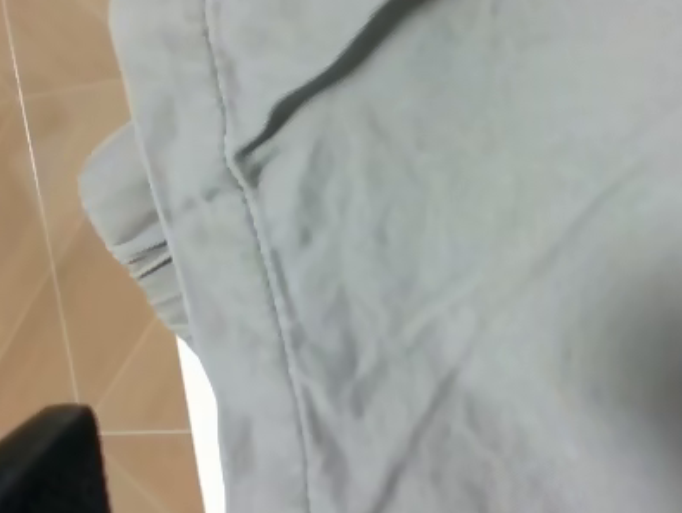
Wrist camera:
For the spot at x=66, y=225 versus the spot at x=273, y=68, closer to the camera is the spot at x=273, y=68.
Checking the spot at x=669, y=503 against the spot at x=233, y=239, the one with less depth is the spot at x=669, y=503.
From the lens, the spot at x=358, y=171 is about 9.1 in away.
